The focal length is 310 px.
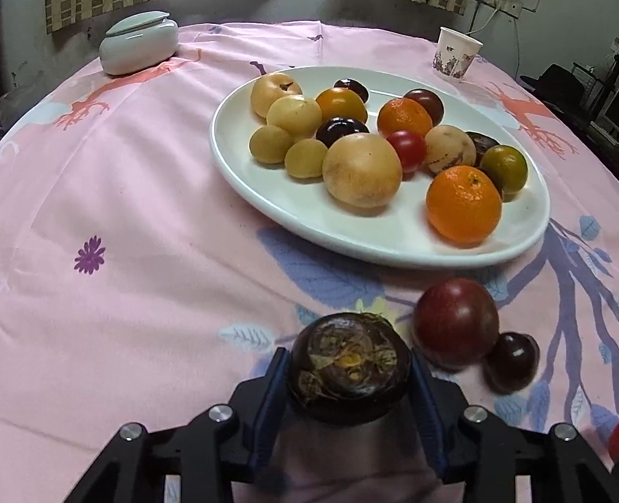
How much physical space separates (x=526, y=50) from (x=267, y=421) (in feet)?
5.05

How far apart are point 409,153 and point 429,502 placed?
19.7 centimetres

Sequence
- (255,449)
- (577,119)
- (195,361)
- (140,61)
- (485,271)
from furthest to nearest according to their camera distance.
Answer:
1. (577,119)
2. (140,61)
3. (485,271)
4. (195,361)
5. (255,449)

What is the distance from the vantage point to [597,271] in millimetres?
173

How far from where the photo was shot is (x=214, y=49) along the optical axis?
0.40m

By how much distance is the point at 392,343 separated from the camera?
0.340 ft

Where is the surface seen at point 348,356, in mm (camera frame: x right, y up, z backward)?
(12, -35, -99)

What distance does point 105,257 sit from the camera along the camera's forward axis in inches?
6.18

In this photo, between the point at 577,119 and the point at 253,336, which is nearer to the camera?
the point at 253,336

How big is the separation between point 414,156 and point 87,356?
225mm

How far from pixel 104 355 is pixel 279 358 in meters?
0.09

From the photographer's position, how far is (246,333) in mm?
134

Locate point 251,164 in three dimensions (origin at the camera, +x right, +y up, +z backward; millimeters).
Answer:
(-39, 57, -197)

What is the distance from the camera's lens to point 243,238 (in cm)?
16.8

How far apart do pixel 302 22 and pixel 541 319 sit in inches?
26.96

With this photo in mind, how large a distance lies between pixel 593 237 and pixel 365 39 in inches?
20.57

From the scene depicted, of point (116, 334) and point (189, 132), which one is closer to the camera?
point (116, 334)

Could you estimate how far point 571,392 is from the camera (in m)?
0.12

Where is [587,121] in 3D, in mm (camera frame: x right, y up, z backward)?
(1016, 529, -747)

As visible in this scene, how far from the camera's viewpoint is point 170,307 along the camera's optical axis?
14.0 centimetres

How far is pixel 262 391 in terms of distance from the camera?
0.296ft

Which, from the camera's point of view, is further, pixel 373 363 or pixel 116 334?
pixel 116 334

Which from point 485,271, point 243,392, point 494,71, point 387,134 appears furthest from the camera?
point 494,71
